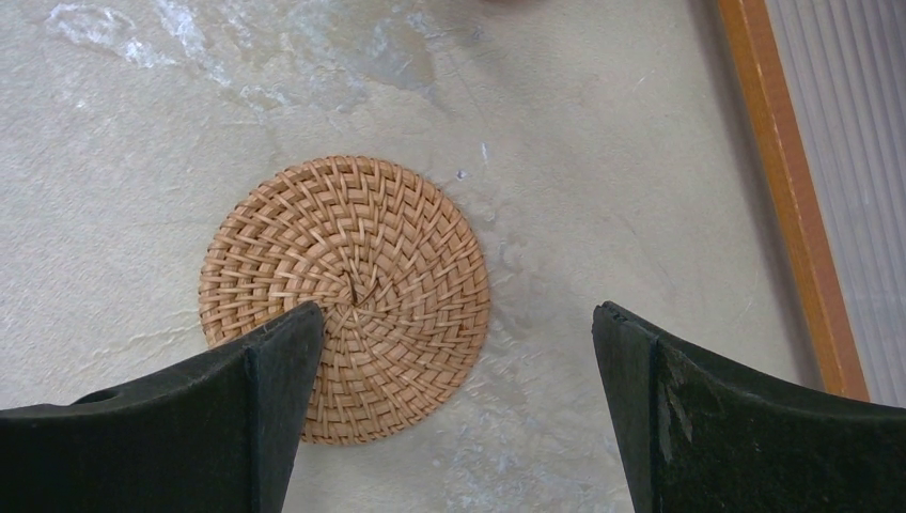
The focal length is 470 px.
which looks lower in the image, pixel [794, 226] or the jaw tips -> The jaw tips.
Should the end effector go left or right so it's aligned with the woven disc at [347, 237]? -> left
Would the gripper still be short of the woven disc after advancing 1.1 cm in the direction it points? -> Yes.
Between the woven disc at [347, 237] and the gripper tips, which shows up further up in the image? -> The woven disc at [347, 237].
